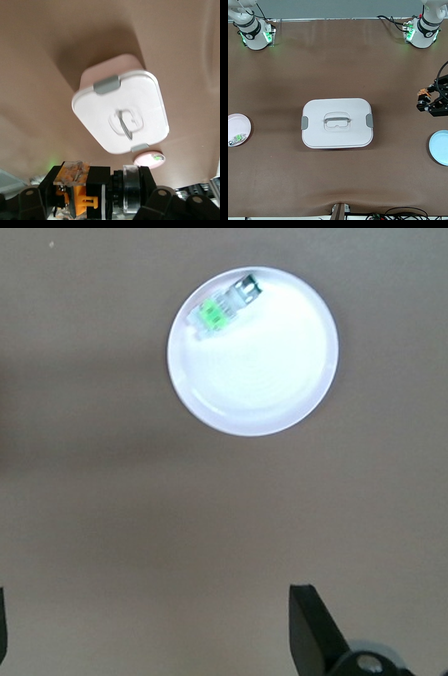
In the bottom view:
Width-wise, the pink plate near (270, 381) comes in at 19 cm.
